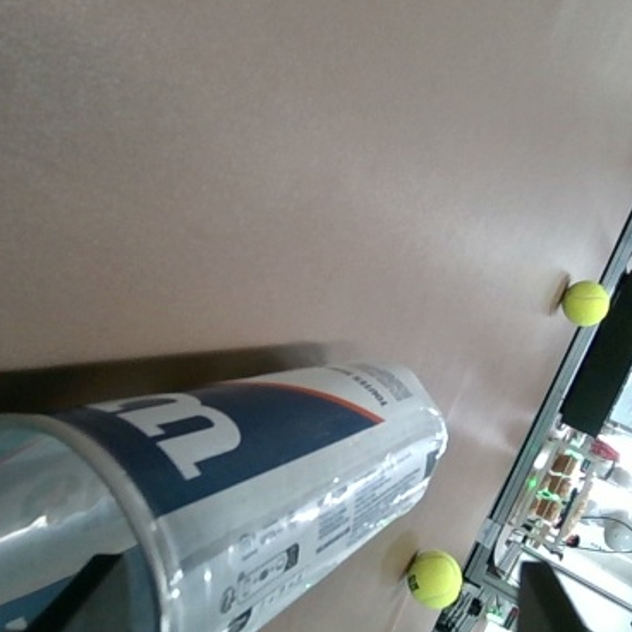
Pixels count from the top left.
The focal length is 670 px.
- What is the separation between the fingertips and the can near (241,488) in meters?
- 0.034 meters.
